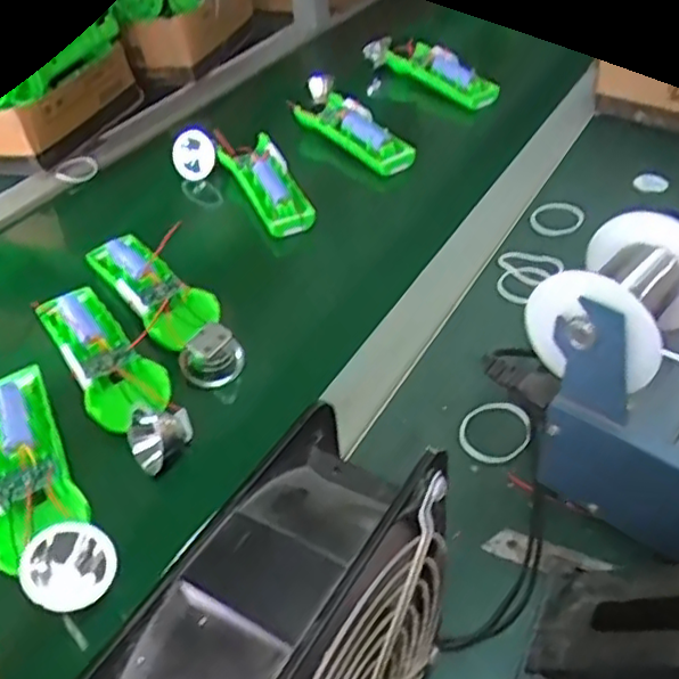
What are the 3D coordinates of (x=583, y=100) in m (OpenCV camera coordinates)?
(0.269, -0.263, 0.790)

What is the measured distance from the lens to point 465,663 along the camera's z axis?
1.116 ft

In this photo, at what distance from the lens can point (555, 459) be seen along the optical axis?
0.39m

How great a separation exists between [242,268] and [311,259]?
60.0cm

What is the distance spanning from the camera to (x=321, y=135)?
0.80 m

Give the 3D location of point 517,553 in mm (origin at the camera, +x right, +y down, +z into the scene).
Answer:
(95, 114, 383)

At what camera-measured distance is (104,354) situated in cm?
50.3

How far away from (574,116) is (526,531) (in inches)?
20.79

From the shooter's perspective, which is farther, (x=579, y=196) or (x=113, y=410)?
(x=579, y=196)

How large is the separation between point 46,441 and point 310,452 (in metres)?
0.26

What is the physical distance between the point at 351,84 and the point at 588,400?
0.76 metres

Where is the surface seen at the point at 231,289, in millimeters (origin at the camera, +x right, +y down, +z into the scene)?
(-129, -59, 858)

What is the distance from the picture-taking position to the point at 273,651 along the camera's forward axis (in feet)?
0.64

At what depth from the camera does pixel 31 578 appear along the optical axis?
0.36 metres

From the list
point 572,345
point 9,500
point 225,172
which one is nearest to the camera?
point 572,345

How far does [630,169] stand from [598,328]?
406mm

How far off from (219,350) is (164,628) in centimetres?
30.3

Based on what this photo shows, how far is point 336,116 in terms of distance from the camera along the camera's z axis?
791 millimetres

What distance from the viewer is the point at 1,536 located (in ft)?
1.28

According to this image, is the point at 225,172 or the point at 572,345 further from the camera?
the point at 225,172

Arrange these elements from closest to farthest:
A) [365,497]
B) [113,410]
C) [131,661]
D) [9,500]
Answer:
1. [131,661]
2. [365,497]
3. [9,500]
4. [113,410]

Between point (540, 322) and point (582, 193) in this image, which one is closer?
point (540, 322)

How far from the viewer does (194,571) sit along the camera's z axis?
0.704 feet
